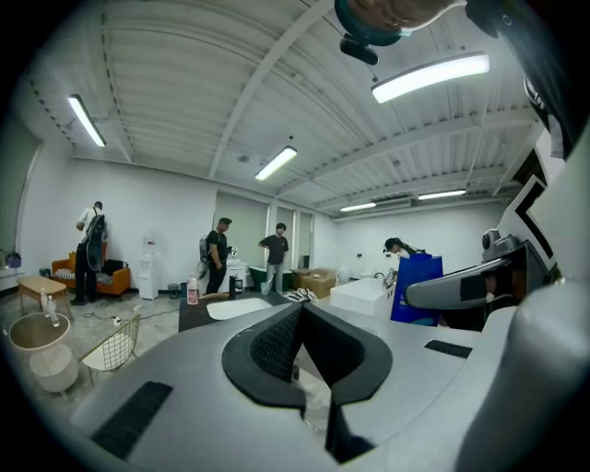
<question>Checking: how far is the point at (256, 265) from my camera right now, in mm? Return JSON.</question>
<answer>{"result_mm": 3704}</answer>
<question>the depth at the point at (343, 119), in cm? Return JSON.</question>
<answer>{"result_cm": 144.2}</answer>
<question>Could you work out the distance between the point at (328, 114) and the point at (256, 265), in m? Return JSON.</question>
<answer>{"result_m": 3.610}</answer>
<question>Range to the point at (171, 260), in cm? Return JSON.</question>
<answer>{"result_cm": 233.0}</answer>
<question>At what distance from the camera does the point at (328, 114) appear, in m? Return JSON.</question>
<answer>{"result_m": 1.387}</answer>
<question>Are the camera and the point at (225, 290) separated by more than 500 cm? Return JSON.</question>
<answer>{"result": false}</answer>
